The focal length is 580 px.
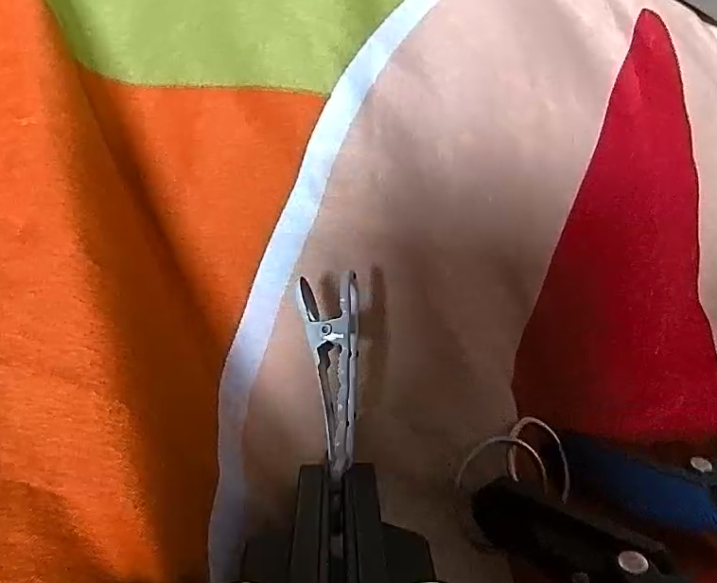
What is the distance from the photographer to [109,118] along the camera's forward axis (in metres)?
0.155

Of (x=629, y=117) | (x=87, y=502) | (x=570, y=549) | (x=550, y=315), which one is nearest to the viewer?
(x=87, y=502)

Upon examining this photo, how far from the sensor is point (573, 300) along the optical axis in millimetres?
174

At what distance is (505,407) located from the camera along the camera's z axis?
0.154 m

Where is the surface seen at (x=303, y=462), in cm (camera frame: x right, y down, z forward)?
(-1.2, 3.8, 12.5)

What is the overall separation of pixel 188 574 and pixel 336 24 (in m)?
0.152

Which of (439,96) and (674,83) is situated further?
(674,83)

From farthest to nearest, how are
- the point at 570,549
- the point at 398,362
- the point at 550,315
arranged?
the point at 550,315, the point at 398,362, the point at 570,549

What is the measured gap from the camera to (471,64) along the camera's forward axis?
171 millimetres

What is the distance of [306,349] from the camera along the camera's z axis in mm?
141

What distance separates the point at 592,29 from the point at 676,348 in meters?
0.123

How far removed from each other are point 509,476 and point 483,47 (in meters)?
0.130

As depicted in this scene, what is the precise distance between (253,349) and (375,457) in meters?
0.039

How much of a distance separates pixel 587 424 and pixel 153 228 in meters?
0.136

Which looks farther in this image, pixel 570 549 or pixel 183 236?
pixel 183 236

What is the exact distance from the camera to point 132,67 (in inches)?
6.56

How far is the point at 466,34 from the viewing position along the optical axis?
0.567ft

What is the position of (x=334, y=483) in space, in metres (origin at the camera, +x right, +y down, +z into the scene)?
(-0.005, 0.039, 0.115)

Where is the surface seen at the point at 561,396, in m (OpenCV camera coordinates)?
(0.060, 0.030, 0.163)

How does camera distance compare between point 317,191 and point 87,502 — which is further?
point 317,191

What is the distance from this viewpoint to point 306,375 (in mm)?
139

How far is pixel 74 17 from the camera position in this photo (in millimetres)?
169

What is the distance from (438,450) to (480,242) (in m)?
0.060
